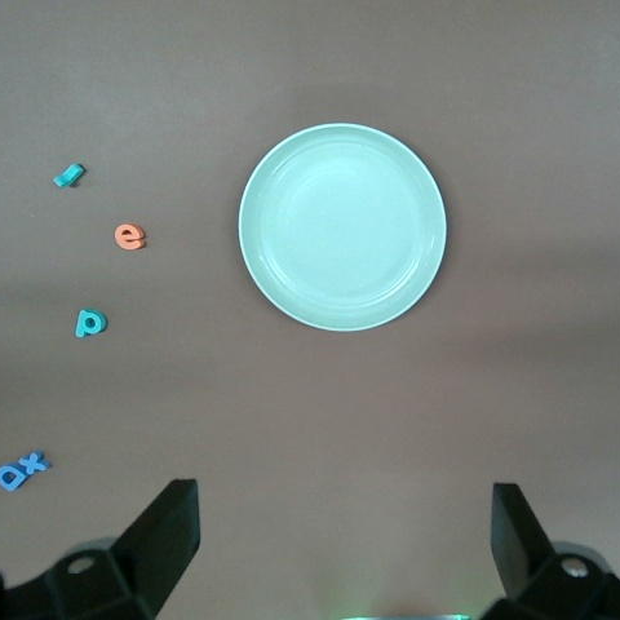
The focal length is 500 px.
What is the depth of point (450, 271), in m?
0.517
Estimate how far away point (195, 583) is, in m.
0.638
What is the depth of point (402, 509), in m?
0.604
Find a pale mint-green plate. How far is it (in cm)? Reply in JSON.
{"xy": [344, 213], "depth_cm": 49.4}
